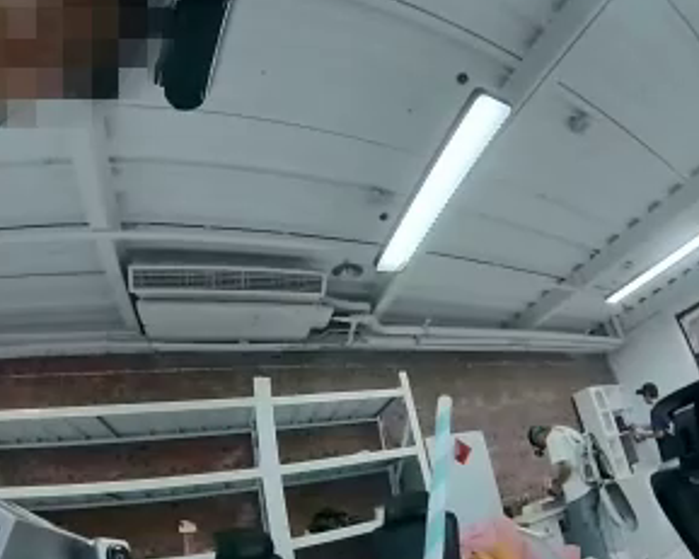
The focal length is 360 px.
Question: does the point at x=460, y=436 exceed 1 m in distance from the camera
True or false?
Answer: true

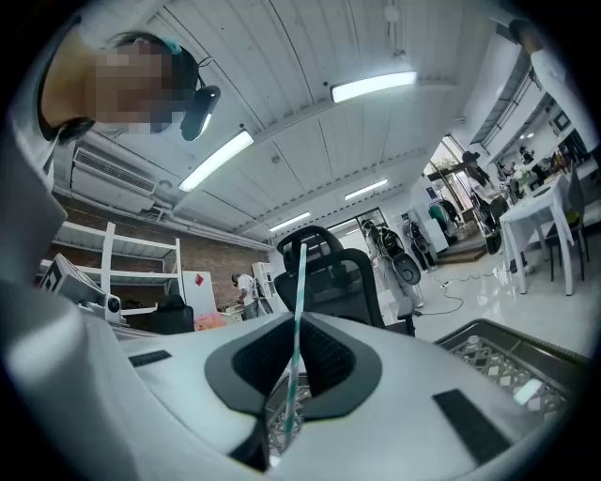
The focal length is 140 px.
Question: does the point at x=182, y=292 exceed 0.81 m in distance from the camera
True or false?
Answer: true

